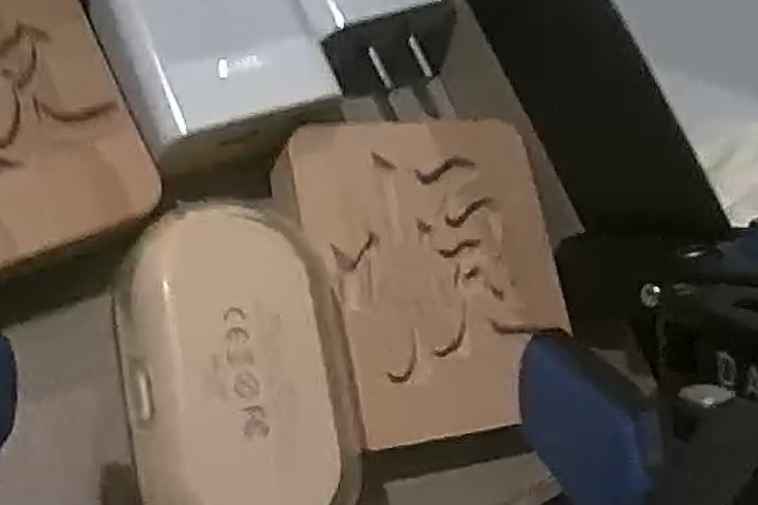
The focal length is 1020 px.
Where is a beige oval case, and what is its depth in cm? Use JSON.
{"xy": [243, 435], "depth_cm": 18.0}
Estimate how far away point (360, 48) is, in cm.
25.5
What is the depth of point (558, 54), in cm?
23.5
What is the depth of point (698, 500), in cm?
7.8
